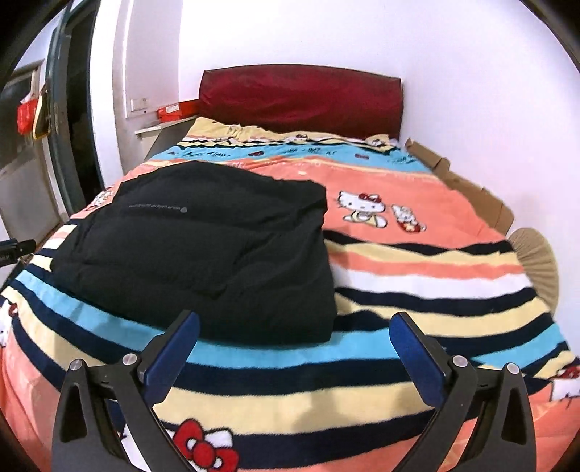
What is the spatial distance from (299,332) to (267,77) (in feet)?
5.077

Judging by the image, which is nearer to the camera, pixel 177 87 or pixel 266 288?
pixel 266 288

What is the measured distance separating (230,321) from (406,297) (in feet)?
0.888

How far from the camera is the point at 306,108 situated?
1264mm

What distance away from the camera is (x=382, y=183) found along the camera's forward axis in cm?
75.6

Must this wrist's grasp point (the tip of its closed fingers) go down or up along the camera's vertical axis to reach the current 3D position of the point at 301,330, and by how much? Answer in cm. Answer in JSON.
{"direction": "down", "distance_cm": 5.7}

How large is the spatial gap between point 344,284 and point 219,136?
51.07 inches

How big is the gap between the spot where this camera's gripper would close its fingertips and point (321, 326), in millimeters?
129

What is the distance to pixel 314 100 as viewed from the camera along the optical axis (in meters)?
1.230

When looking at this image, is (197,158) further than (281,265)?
Yes

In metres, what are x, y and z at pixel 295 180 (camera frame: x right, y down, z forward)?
(0.001, -0.115, 0.375)

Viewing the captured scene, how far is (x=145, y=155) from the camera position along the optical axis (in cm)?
118.6

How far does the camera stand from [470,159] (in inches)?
24.97

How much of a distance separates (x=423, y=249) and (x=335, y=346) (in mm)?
314

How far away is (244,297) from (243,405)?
0.402 ft

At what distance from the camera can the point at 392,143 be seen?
1208 mm

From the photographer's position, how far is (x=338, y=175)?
2.584 feet

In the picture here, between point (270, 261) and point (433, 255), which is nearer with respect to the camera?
point (270, 261)

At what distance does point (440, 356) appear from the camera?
0.210ft

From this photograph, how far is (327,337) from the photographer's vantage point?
24.2 cm

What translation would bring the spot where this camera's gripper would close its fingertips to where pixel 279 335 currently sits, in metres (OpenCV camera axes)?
(-0.019, 0.062, 0.107)

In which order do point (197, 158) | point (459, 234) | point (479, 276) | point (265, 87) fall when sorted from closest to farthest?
point (479, 276)
point (459, 234)
point (197, 158)
point (265, 87)

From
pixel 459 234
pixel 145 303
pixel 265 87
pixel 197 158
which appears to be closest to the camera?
pixel 145 303

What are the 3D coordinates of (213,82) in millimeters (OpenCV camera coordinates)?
(-581, -1169, 1188)

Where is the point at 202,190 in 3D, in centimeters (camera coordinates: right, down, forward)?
(-14.2, -8.6, 31.2)

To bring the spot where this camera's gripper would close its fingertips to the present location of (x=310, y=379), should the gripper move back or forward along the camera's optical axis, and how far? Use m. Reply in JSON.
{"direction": "forward", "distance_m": 0.080}

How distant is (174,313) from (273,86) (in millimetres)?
1490
